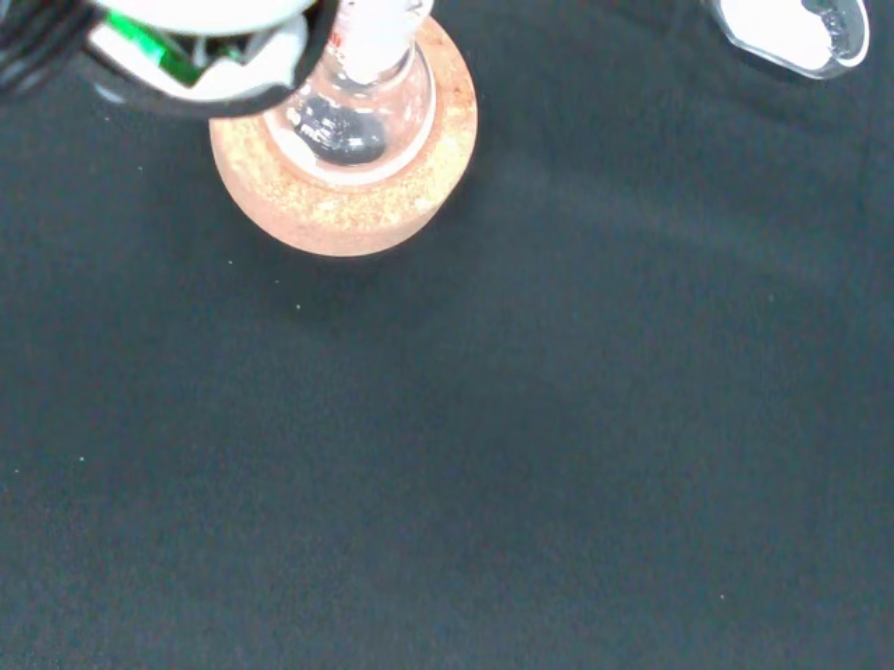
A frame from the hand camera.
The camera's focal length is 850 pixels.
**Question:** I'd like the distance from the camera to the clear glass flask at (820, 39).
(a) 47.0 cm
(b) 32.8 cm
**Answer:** b

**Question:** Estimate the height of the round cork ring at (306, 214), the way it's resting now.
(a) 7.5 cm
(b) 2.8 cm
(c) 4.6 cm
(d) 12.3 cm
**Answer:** b

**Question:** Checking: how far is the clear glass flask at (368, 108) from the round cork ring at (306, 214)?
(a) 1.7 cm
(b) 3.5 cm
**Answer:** b

